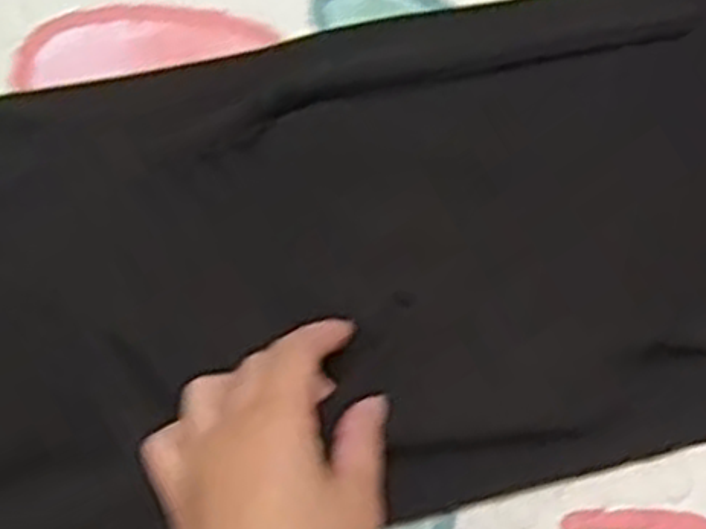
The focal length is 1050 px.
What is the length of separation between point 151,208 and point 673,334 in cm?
22.9

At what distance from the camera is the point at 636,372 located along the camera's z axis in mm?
444

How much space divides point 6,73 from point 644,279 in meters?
0.307

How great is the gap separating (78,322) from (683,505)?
0.863 ft

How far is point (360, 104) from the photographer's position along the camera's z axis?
474mm

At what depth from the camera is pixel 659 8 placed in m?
0.492

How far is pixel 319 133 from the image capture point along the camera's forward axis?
18.42 inches

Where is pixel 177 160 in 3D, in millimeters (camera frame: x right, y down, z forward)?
(-77, -45, 459)

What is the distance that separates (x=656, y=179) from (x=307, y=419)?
200 mm

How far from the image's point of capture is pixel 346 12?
0.502 m

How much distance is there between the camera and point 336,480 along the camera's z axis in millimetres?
365

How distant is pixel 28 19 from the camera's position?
510 mm

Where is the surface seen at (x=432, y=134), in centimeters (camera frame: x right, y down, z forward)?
(3.5, -5.7, 46.8)

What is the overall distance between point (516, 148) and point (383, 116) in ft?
0.200

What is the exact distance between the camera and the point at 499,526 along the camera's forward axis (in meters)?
0.428

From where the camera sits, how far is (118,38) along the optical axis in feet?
1.635

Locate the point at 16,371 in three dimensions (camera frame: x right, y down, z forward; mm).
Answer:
(-140, 44, 433)
